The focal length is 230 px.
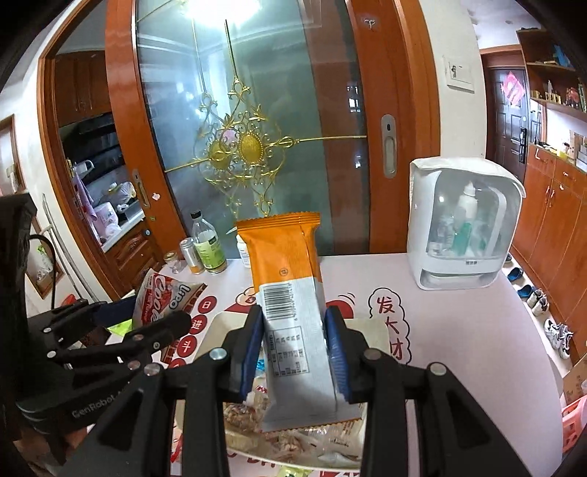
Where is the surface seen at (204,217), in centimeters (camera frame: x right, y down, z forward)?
(-29.2, -11.6, 68.4)

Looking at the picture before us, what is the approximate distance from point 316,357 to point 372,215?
55.1cm

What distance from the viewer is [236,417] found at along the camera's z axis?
260mm

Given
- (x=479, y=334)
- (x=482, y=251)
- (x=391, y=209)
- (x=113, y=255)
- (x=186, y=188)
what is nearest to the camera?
(x=479, y=334)

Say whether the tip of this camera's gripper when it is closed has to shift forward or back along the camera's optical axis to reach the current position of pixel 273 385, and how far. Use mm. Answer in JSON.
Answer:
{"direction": "back", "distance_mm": 39}

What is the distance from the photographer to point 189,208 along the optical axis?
66.6 cm

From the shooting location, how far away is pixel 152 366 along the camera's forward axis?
2.49 inches

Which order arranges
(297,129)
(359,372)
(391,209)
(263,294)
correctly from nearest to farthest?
(359,372) < (263,294) < (297,129) < (391,209)

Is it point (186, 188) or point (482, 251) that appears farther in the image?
point (186, 188)

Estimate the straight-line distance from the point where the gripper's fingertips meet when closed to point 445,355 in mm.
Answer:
385

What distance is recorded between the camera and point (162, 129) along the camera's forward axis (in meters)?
0.51

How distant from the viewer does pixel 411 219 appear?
48.6 cm

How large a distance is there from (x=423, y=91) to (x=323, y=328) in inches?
21.60

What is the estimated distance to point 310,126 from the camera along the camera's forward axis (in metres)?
0.49

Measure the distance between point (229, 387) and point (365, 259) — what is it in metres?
0.58

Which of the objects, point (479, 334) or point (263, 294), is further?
point (479, 334)

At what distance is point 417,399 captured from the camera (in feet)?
0.20

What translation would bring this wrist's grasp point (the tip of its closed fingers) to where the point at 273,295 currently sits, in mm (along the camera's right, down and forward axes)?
(-12, -15, -18)

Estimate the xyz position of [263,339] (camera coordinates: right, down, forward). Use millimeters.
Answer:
(-14, 41, 100)

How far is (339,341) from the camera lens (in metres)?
0.09

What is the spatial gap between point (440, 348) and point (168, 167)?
2.791 feet

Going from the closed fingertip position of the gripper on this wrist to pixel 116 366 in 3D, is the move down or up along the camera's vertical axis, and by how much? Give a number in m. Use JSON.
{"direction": "down", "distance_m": 0.017}

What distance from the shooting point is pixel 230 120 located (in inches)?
19.46

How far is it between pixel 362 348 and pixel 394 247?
607 mm

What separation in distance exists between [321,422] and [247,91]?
2.002ft

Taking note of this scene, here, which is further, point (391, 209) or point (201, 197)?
point (201, 197)

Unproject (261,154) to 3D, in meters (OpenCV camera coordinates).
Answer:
(-0.084, -0.253, 0.534)
